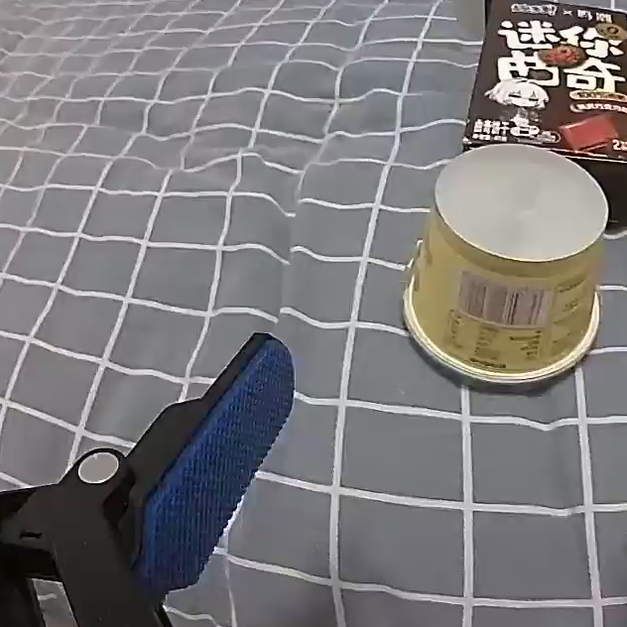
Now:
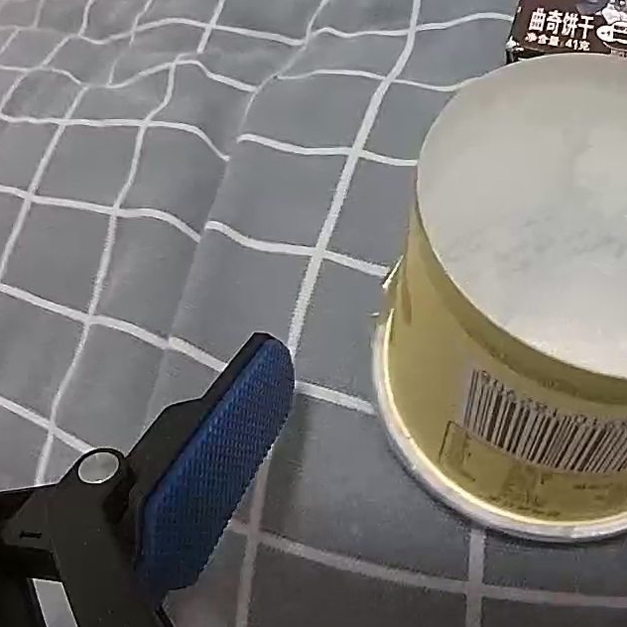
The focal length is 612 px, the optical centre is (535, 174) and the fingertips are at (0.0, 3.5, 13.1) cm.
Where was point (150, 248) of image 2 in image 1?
[251, 267]
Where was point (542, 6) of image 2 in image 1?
[480, 118]
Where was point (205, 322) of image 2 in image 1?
[302, 300]
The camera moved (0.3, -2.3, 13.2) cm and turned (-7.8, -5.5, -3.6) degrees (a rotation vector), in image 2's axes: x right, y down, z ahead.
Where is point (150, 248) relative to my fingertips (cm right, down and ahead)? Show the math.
In image 1: (251, 267)
Lens distortion: too large to triangulate
Depth ≈ 15.4 cm
Right of the camera ≈ -11.4 cm
Down from the camera ≈ 2.2 cm
From the fingertips = (right, down, depth) - fingertips = (-11.4, 2.2, 15.4) - (0.0, 3.5, 13.1) = (-11.4, -1.3, 2.3) cm
If I closed now, would that point be between the fingertips? no
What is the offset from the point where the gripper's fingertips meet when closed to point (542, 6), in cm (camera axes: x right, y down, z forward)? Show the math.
In image 1: (480, 118)
Lens distortion: too large to triangulate
Depth ≈ 15.8 cm
Right of the camera ≈ 0.2 cm
Down from the camera ≈ -4.5 cm
From the fingertips = (right, down, depth) - fingertips = (0.2, -4.5, 15.8) - (0.0, 3.5, 13.1) = (0.2, -8.0, 2.7) cm
If I closed now, would that point be between the fingertips? no
